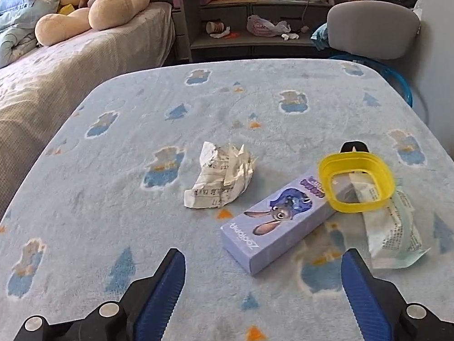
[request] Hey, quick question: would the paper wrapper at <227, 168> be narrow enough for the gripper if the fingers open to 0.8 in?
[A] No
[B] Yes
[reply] [A] No
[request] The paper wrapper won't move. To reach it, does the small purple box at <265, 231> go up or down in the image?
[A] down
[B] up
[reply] [B] up
